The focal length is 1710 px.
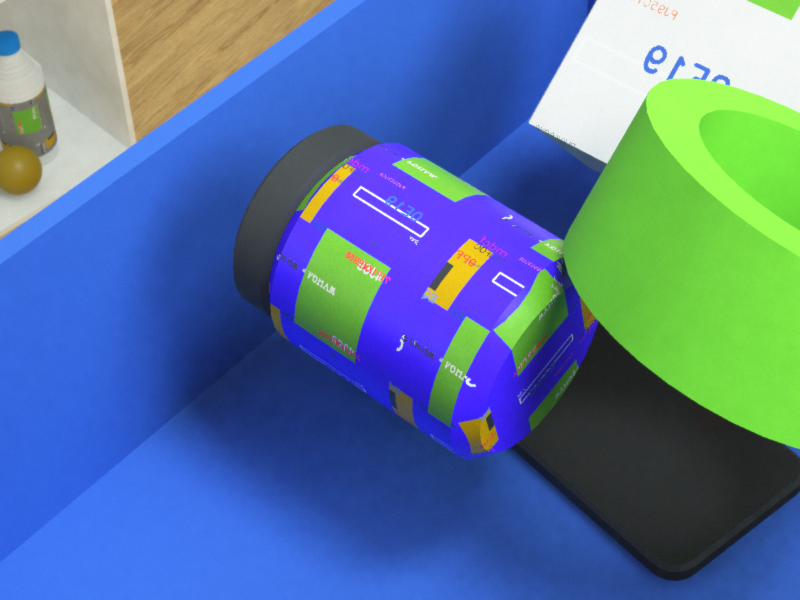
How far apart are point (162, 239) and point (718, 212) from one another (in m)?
0.20

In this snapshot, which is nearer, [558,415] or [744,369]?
[744,369]

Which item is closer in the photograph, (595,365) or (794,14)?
(794,14)

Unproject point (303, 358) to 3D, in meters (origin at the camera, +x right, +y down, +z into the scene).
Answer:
(-0.035, 0.021, 0.623)

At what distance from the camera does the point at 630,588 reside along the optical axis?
0.55m

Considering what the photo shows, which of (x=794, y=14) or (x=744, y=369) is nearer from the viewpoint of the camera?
(x=744, y=369)

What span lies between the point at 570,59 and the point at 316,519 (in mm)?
175

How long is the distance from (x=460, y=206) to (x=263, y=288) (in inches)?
2.62

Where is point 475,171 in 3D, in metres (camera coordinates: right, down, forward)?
(0.031, -0.052, 0.690)

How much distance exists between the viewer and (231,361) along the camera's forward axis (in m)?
0.62

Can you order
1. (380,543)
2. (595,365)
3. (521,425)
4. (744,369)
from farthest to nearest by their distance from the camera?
(595,365) > (380,543) > (521,425) > (744,369)

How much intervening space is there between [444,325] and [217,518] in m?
0.14

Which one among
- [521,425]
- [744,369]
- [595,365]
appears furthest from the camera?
[595,365]

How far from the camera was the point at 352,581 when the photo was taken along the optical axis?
0.56m

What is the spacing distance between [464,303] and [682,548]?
5.30 inches

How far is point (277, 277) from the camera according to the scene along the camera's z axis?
0.50 meters

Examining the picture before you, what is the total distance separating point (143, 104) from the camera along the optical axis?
2099mm

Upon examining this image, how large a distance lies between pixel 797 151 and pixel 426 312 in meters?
0.12

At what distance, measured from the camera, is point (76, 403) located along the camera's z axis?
556 millimetres

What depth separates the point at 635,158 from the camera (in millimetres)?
447

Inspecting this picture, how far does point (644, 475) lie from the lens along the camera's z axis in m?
0.57

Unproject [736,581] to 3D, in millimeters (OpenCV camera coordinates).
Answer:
(109, 91, 553)

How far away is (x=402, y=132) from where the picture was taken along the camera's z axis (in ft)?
2.09
